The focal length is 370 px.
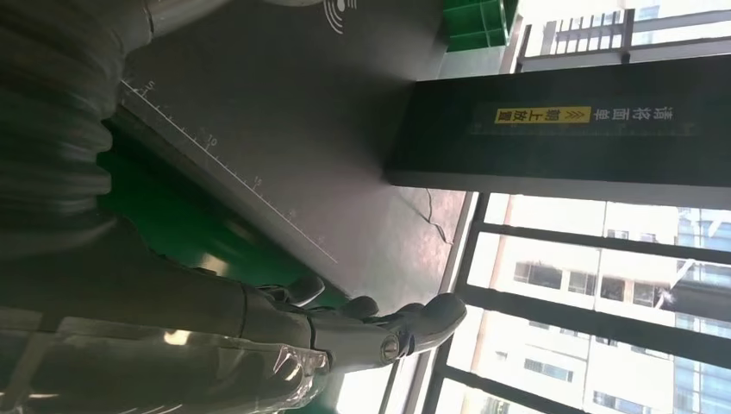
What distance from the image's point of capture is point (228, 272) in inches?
13.97
